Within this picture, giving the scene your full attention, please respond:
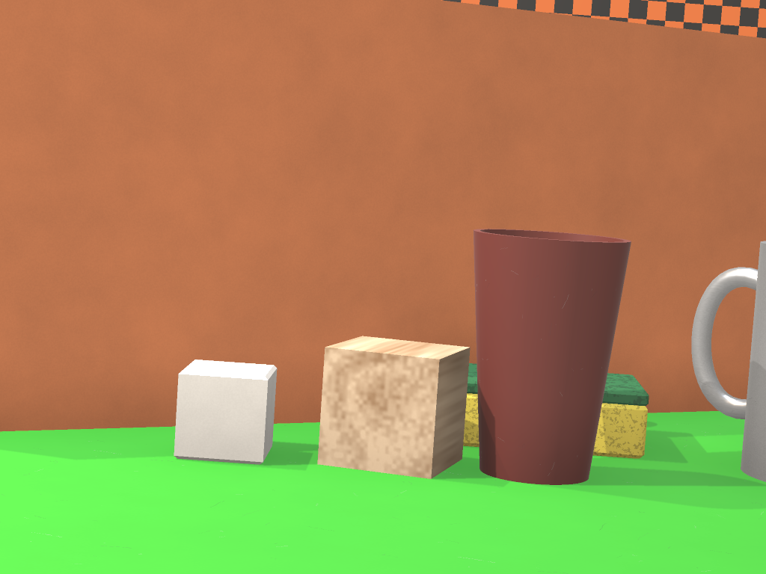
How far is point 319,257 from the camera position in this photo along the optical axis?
2.708 ft

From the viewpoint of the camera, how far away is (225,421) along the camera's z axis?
71.6 cm

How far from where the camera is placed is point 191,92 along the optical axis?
0.782 meters

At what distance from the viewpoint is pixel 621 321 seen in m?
0.922

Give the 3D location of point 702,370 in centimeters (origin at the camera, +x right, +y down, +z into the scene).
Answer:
(15.9, 4.2, 81.3)

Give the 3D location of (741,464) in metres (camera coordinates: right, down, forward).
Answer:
(0.172, 0.085, 0.782)

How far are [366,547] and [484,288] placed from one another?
0.170 meters

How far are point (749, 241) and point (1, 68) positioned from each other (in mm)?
455

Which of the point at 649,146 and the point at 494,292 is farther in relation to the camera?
the point at 649,146

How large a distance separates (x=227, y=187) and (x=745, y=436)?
27.7 centimetres

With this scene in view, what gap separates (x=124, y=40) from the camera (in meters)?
0.763

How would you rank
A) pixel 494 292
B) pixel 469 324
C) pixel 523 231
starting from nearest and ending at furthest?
pixel 494 292, pixel 523 231, pixel 469 324

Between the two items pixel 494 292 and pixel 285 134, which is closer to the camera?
pixel 494 292

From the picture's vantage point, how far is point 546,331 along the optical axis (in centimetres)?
70.3

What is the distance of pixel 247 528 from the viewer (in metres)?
0.602

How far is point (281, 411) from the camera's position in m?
0.825

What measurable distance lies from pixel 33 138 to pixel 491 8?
25.7 centimetres
